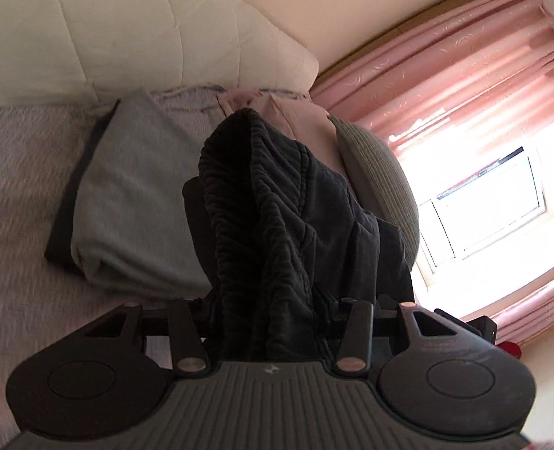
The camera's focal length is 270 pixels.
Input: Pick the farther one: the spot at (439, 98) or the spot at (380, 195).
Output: The spot at (439, 98).
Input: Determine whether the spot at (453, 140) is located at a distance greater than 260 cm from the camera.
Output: Nope.
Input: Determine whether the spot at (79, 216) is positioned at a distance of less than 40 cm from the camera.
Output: Yep.
